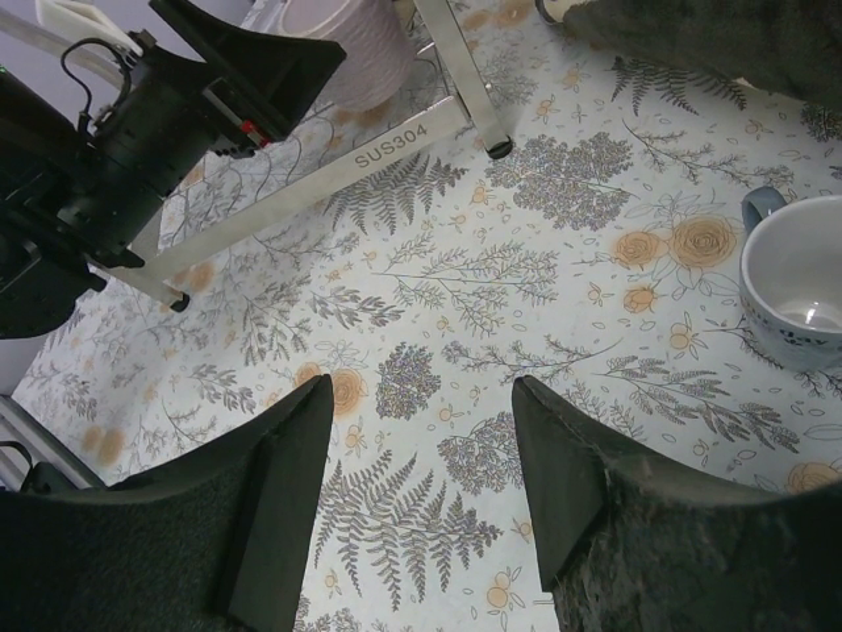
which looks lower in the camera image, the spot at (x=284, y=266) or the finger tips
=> the finger tips
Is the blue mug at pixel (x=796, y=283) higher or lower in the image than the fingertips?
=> higher
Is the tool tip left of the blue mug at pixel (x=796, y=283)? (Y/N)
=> Y
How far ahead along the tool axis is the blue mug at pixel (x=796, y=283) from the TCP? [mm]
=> 114 millimetres
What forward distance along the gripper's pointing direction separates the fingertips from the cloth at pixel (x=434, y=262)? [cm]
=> 23.6 centimetres
